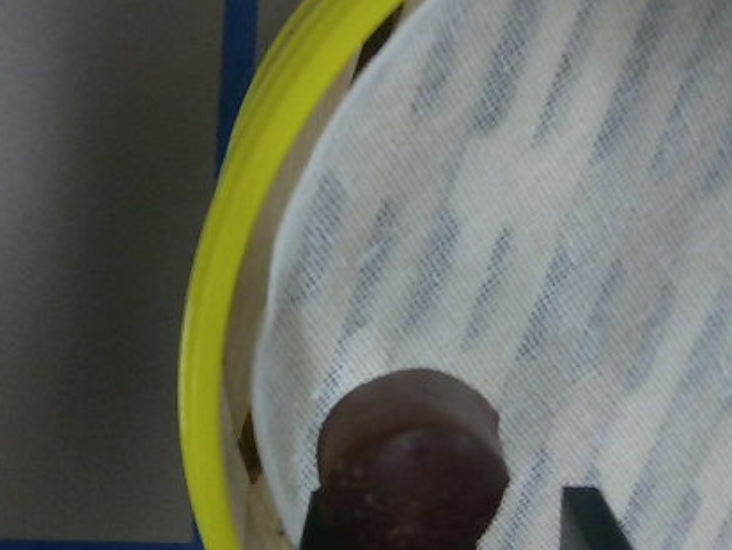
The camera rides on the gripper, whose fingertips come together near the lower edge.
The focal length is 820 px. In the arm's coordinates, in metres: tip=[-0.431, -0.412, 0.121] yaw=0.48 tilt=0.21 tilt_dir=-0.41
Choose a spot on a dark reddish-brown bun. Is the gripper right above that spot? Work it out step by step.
Dark reddish-brown bun: pixel (413, 476)
Going straight down, the gripper lands at: (454, 536)
Gap right in the picture ~ -0.009 m
Gap up in the picture ~ 0.019 m
Picture right, in the arm's axes = (cos(yaw), sin(yaw)) = (cos(0.48), sin(0.48)) = (0.887, 0.462)
Picture up, in the arm's axes = (-sin(yaw), cos(yaw)) = (-0.462, 0.887)
Move = gap right * picture right + gap up * picture up = -0.009 * (0.887, 0.462) + 0.019 * (-0.462, 0.887) = (-0.017, 0.013) m
Target = tip + move = (-0.431, -0.412) + (-0.017, 0.013) = (-0.448, -0.399) m
Distance to move = sqrt((-0.017)**2 + 0.013**2) = 0.021 m
Lined up (within 0.02 m)? 0.021 >= 0.02, so no
